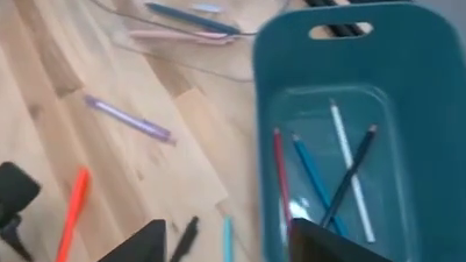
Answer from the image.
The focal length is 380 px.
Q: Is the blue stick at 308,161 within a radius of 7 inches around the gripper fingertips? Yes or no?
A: No
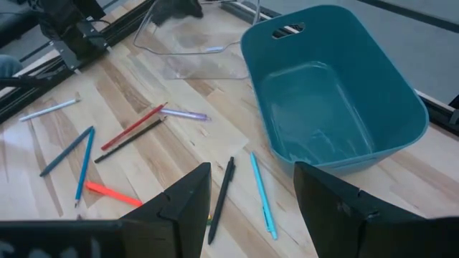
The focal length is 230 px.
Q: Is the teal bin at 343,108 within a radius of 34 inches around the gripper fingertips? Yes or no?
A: Yes
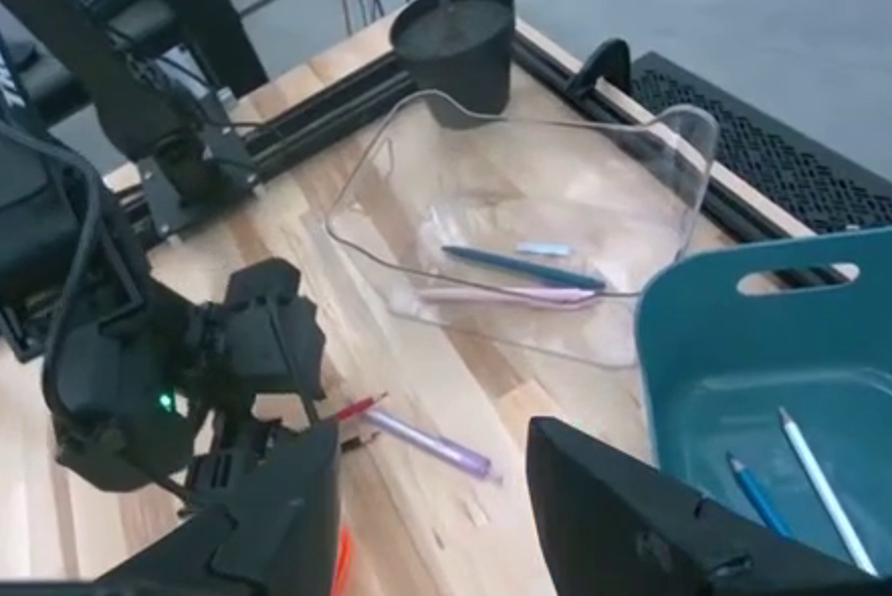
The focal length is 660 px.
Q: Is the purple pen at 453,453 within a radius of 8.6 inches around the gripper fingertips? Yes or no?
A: No
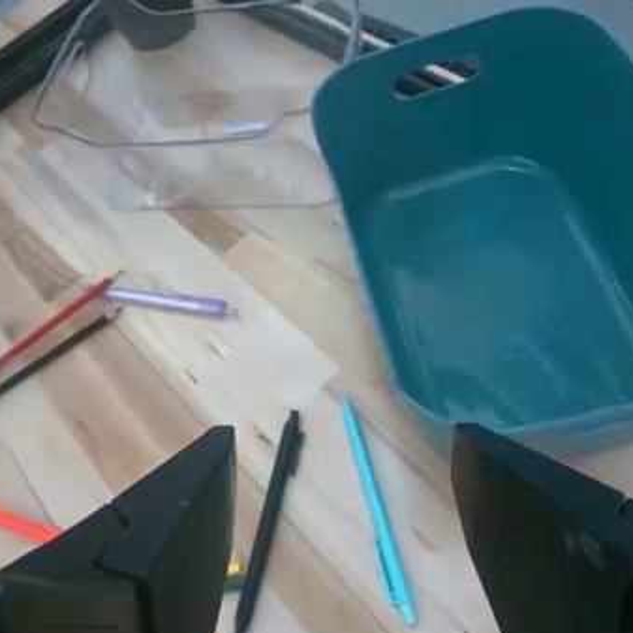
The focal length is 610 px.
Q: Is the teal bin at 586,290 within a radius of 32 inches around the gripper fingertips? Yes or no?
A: Yes
